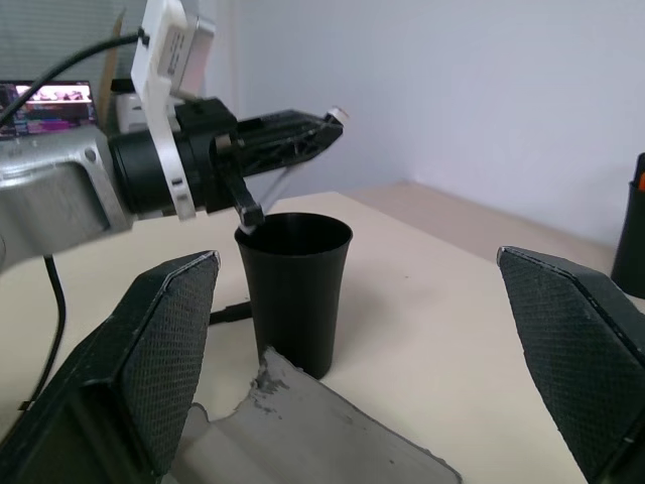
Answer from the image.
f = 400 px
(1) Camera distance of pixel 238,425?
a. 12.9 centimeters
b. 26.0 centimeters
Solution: b
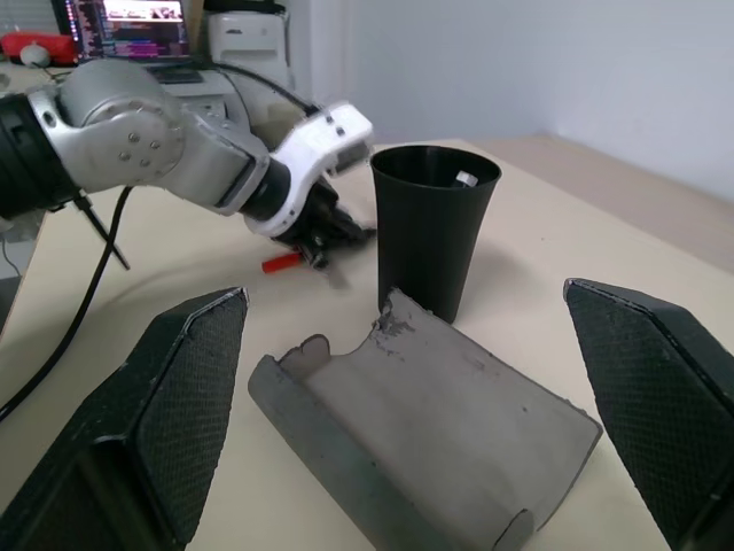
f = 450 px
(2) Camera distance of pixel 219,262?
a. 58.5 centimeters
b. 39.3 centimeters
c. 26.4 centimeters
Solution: b
